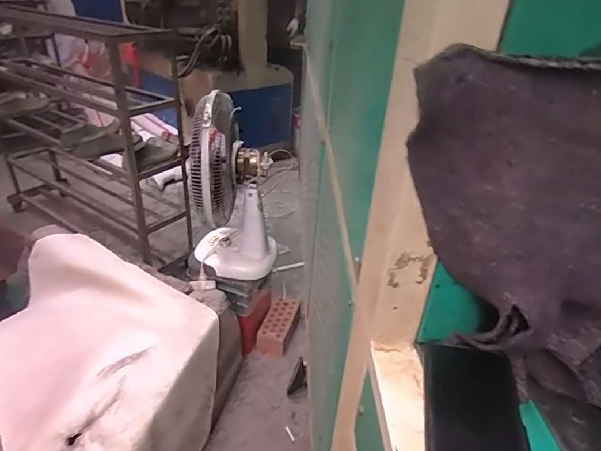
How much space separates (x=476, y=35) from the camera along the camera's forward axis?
0.956 ft

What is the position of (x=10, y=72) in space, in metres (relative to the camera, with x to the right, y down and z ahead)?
(-1.444, -0.760, 2.036)

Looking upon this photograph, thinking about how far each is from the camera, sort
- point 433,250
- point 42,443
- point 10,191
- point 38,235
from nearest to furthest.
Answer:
point 433,250
point 42,443
point 38,235
point 10,191

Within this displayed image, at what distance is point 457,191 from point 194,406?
102.1 centimetres

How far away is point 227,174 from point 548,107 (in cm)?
105.6

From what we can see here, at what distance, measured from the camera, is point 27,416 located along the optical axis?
43.87 inches

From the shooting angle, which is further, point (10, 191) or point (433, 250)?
point (10, 191)

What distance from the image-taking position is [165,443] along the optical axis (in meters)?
1.002

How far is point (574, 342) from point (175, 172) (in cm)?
240.9

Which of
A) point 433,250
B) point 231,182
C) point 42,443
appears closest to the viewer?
point 433,250

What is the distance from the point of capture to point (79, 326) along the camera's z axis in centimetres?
130.8

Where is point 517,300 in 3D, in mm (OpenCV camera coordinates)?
(179, 62, 338)

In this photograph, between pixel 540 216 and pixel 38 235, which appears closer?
pixel 540 216

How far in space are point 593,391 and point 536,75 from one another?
0.323 metres

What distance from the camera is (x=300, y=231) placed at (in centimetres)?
211.3

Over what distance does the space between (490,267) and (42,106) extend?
2439 millimetres

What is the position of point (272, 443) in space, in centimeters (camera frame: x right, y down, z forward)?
(-8.5, 66.3, 124.3)

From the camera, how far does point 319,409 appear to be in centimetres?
127.5

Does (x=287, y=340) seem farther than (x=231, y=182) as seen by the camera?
Yes

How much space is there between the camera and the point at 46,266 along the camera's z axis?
1.415 metres

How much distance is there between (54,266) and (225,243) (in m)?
0.598

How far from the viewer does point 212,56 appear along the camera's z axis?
101.23 inches

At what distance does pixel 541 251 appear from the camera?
0.333 metres
